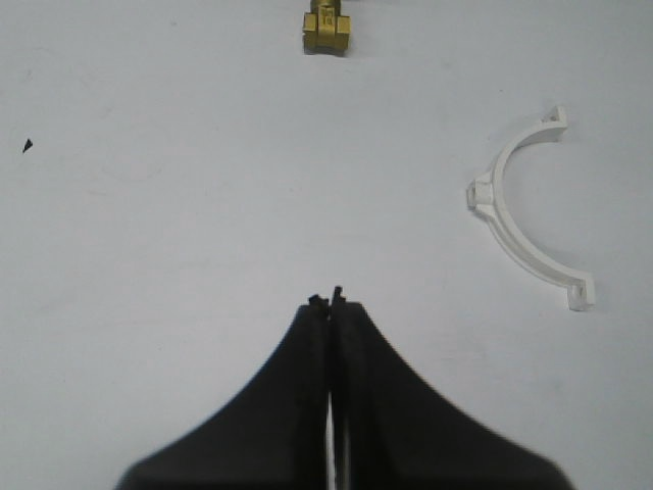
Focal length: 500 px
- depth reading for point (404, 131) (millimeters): 376
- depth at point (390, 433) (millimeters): 68
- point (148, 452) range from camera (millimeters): 277
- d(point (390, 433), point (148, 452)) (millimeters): 255
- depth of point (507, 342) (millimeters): 324
